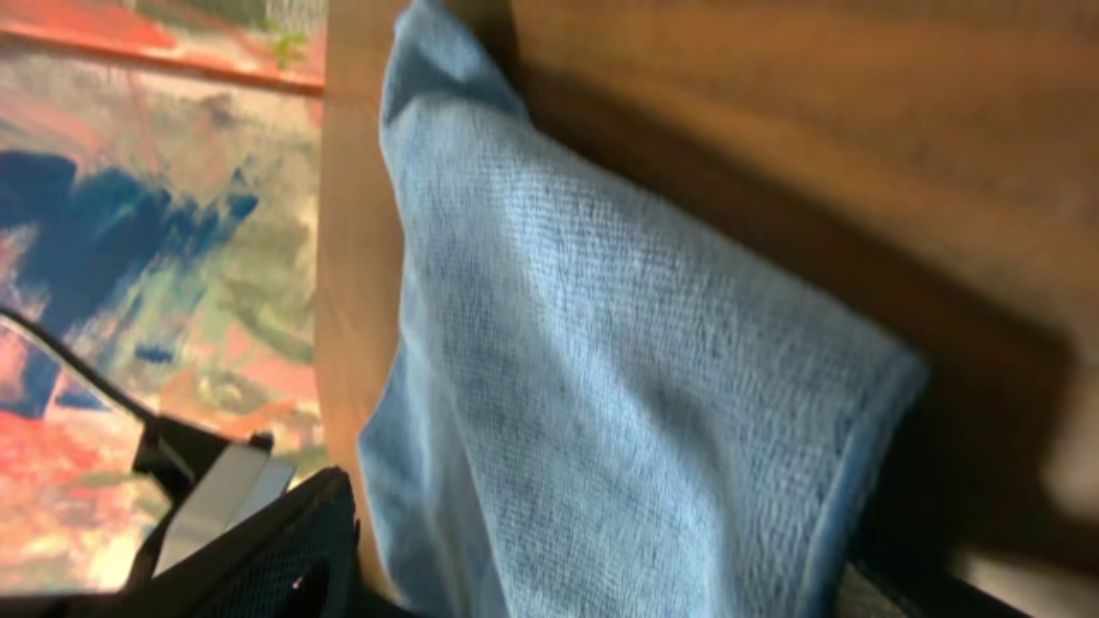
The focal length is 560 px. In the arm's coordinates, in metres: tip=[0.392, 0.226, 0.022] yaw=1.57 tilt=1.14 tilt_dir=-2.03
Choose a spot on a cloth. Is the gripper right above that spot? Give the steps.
Cloth: at (624, 440)
Spot straight below the gripper: (652, 490)
Error right in the image ~ -0.006 m
Error up in the image ~ 0.009 m
Image right, in the arm's axes = (cos(yaw), sin(yaw)) = (cos(1.57), sin(1.57)) = (0.001, 1.000)
Image up, in the arm's axes = (-sin(yaw), cos(yaw)) = (-1.000, 0.001)
Move = error right * image right + error up * image up = -0.006 * (0.001, 1.000) + 0.009 * (-1.000, 0.001) = (-0.009, -0.006) m
Target = tip + move = (0.392, 0.226) + (-0.009, -0.006) = (0.383, 0.220) m
Distance to move = sqrt((-0.009)**2 + (-0.006)**2) = 0.011 m
Lined up (within 0.02 m)? 0.011 < 0.02, so yes
